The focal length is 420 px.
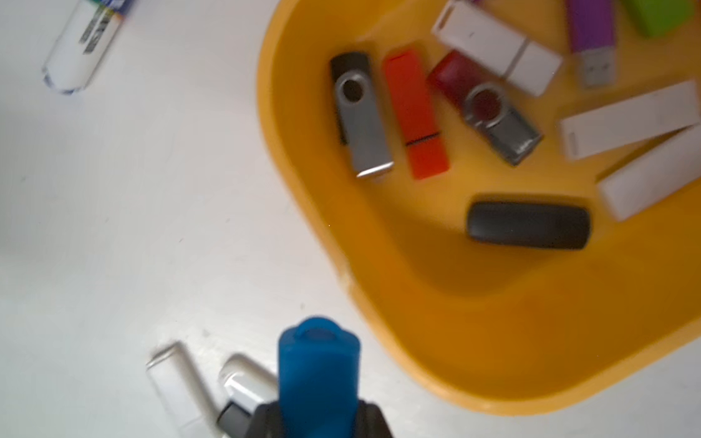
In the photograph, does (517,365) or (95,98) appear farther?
(95,98)

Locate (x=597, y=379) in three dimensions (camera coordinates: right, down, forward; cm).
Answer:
(8.0, 4.8, 15.2)

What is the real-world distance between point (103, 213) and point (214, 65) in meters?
0.093

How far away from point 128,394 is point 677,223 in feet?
0.893

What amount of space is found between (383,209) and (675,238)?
0.116 meters

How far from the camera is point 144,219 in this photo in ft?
0.683

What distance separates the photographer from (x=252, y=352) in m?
0.219

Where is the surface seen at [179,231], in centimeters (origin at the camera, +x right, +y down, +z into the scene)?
(-8.9, 0.6, 20.9)

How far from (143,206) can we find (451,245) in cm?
15.6

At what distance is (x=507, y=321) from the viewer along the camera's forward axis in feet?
0.662

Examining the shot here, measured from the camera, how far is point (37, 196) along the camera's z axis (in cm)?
20.6

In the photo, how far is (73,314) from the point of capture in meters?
0.216

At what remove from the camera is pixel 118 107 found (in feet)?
0.656

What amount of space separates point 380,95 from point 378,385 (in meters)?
0.135

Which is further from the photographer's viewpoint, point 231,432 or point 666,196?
point 231,432

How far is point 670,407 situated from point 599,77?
148 millimetres

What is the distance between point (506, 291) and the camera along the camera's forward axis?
0.690ft

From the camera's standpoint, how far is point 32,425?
0.739 feet

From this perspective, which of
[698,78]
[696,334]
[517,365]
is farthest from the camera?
[698,78]

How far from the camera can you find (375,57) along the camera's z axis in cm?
19.5

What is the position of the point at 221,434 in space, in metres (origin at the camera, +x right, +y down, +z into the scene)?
(-0.070, 0.107, 0.225)

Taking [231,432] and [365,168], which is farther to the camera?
[231,432]

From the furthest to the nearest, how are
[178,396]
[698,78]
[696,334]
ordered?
[178,396] → [698,78] → [696,334]
